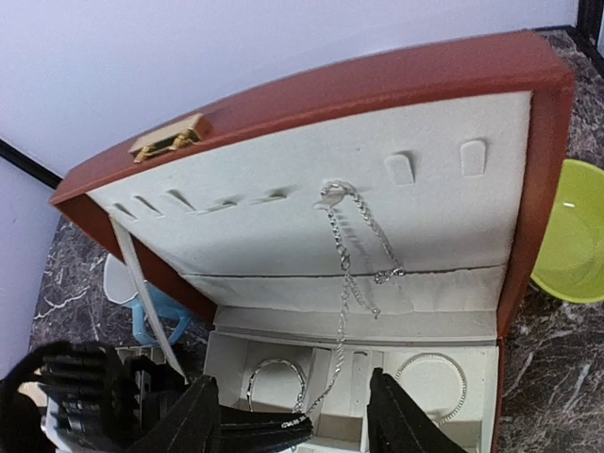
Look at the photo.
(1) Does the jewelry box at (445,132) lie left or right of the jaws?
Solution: Right
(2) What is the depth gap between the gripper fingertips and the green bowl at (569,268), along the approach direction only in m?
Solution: About 0.099 meters
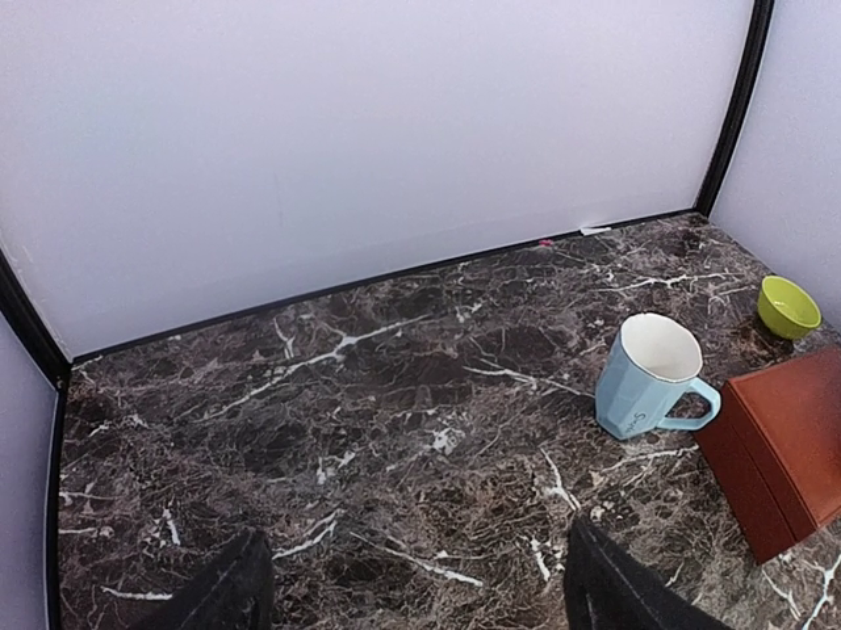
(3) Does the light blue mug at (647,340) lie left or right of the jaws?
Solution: Right
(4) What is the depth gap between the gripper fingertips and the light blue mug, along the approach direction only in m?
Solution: About 0.279 meters
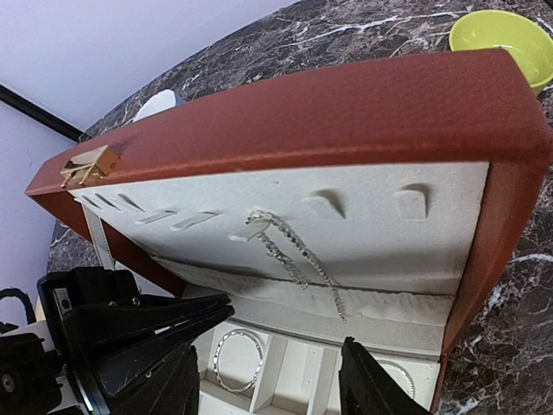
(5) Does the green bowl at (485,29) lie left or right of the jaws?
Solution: Right
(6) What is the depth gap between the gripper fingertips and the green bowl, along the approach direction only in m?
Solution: About 0.213 meters
